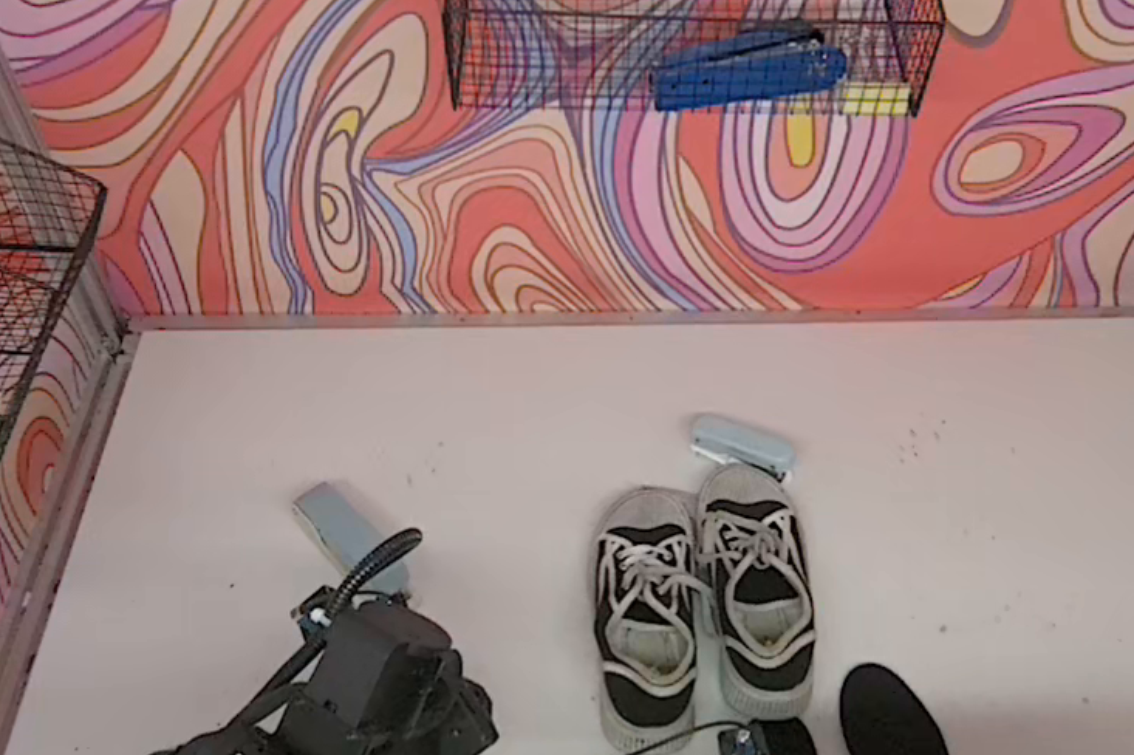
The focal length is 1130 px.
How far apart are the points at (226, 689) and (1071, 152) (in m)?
0.927
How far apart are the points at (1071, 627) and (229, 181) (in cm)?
89.9
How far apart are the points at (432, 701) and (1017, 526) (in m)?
0.607
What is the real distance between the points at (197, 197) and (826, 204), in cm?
64.1
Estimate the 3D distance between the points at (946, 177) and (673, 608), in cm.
53.8
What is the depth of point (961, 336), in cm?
125.5
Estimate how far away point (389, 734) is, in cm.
62.1
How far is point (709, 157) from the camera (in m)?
1.128
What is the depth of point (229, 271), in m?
1.213
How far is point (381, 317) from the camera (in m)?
1.257
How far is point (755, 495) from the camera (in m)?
1.042
